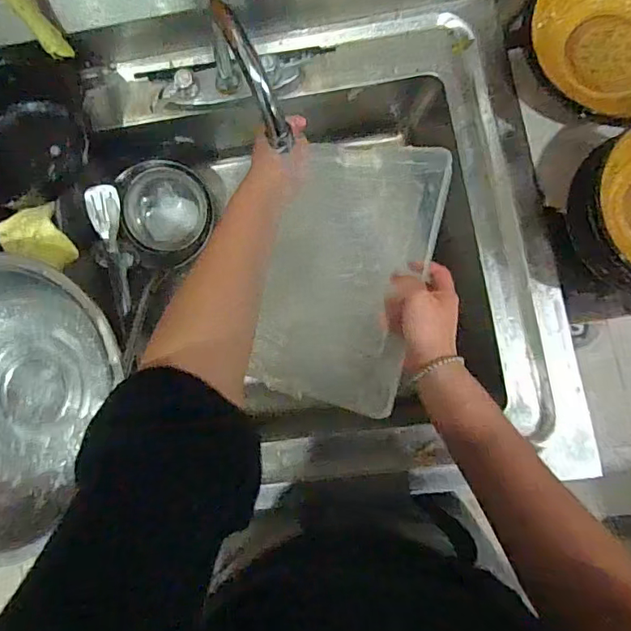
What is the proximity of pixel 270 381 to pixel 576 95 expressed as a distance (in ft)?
1.53

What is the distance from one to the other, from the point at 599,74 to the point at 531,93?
68 millimetres

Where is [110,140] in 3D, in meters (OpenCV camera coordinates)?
(-0.293, -0.250, 0.654)

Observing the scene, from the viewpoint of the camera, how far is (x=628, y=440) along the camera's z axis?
1.37 metres

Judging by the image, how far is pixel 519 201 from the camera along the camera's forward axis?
59.3 centimetres

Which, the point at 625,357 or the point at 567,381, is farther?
the point at 625,357

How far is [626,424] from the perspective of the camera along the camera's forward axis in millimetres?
1369

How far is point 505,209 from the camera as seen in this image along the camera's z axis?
1.946ft

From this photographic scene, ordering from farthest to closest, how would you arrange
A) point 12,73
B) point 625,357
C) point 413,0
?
1. point 625,357
2. point 413,0
3. point 12,73

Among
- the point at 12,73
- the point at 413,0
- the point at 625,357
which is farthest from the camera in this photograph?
the point at 625,357

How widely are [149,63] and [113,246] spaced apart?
244 millimetres

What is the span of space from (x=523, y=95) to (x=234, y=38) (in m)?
0.38

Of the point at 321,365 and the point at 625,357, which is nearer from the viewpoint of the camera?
the point at 321,365

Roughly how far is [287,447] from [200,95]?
42.7 cm

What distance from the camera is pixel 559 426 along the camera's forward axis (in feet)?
1.96

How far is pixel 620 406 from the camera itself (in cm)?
136.8

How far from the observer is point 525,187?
0.59 metres

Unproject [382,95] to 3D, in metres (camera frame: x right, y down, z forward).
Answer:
(0.083, -0.280, 0.619)

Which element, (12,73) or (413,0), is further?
(413,0)

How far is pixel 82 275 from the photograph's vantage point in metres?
0.66

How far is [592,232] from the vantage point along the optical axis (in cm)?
56.8

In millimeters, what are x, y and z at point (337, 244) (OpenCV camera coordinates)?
(23, -86, 592)

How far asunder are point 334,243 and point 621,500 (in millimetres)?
1125
